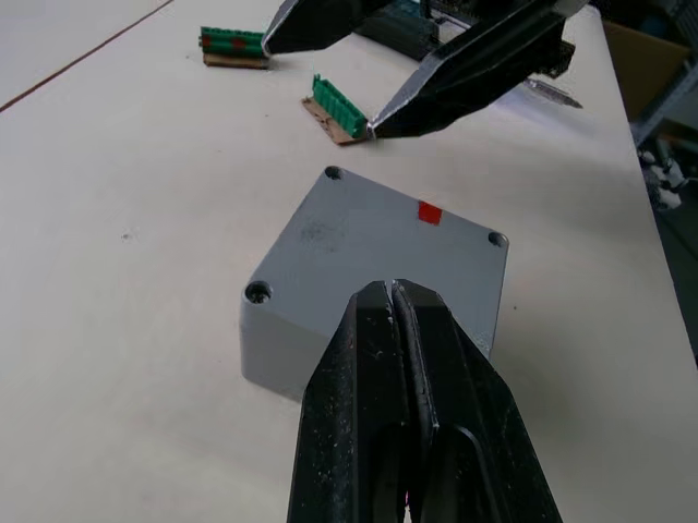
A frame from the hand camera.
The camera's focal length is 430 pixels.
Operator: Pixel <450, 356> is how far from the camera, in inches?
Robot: approximately 2.6 in
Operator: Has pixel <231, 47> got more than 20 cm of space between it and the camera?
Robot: yes
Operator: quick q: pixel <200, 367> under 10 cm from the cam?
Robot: no
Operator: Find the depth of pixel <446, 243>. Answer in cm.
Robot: approximately 15.6 cm
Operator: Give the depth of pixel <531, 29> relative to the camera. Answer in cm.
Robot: approximately 12.9 cm
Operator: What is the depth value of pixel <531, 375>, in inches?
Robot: approximately 7.5 in
